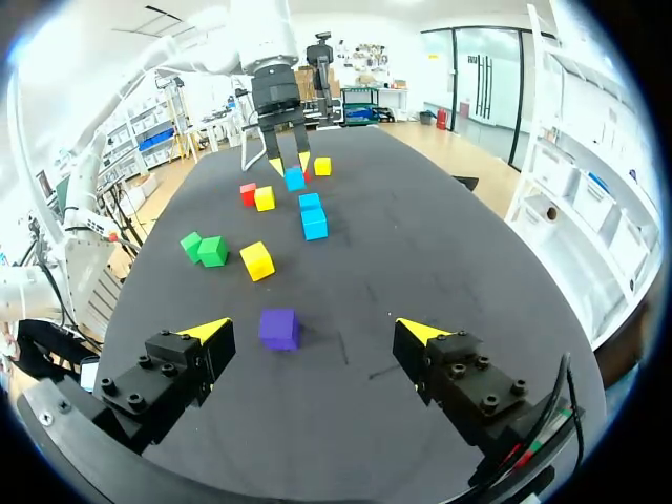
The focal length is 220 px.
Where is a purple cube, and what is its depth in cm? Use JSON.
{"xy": [278, 326], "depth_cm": 18.1}
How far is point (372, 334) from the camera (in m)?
0.198
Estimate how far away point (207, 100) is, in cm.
328.7
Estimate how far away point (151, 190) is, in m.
2.515
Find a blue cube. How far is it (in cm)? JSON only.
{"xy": [313, 219], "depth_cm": 29.3}
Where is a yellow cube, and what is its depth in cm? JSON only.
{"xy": [255, 256], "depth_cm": 24.8}
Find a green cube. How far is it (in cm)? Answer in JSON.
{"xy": [213, 251], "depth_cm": 26.4}
